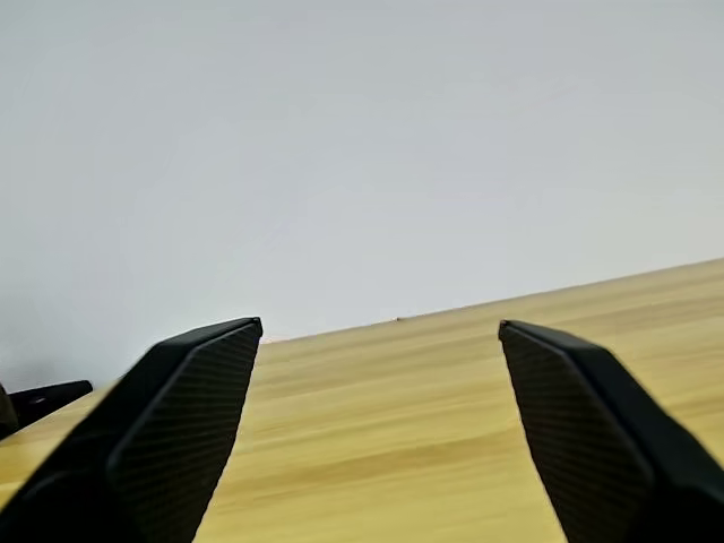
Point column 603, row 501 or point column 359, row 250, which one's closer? point column 603, row 501
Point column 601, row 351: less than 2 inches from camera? no
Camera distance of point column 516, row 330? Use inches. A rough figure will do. 4 inches
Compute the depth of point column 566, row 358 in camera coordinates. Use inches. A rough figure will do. 3 inches
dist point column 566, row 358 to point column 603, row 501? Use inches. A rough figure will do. 1 inch
